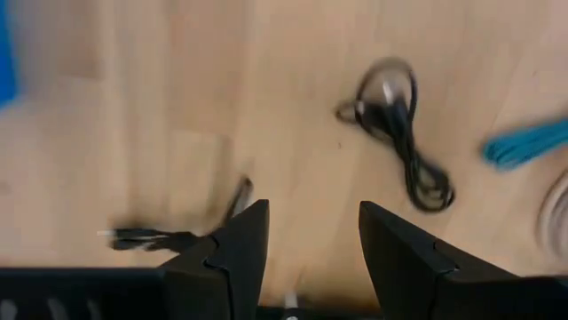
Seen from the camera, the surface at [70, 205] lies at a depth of 224 mm.
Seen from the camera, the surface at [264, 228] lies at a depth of 91 mm.
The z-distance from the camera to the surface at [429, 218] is 242 mm.
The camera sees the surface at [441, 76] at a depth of 199 mm.
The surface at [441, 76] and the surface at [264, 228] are 178 mm apart.
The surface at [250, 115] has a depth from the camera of 204 mm.
